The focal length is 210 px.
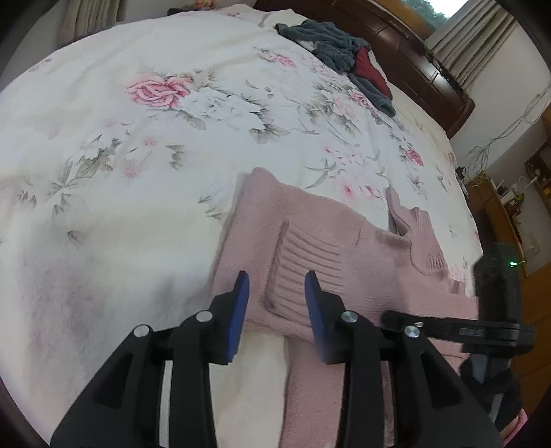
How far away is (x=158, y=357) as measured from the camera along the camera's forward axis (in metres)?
0.061

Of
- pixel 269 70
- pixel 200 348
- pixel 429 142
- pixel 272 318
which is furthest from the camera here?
pixel 429 142

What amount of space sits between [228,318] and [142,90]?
0.305 meters

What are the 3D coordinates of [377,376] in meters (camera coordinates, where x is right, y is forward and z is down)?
(0.031, 0.047, 0.046)

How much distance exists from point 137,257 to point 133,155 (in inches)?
3.80

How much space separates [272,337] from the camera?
152 millimetres

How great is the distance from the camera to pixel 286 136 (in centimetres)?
28.9

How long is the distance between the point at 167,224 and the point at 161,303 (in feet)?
0.198

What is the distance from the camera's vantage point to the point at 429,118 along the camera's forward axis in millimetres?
1003

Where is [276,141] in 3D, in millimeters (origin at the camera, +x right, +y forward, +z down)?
(0, 274, -117)

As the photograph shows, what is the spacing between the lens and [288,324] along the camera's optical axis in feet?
0.499

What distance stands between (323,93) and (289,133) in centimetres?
27.5

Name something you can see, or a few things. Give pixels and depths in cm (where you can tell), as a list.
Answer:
- floral bedspread (138, 138): 16.4 cm
- ribbed cuff (303, 272)

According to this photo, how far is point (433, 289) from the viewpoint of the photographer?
0.297 metres

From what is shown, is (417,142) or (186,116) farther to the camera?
(417,142)

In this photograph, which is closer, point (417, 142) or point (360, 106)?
point (360, 106)

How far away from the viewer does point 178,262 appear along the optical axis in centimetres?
14.1

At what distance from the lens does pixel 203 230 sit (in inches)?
6.37
